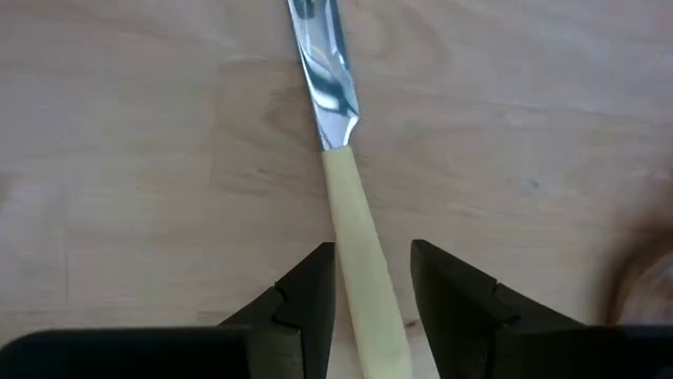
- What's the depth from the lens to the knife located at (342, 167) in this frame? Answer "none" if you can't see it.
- 12.1 cm
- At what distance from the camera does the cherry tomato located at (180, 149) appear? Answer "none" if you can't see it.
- none
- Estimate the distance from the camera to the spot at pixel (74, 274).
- 12.2 cm
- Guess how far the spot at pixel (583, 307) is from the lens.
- 15.9 cm
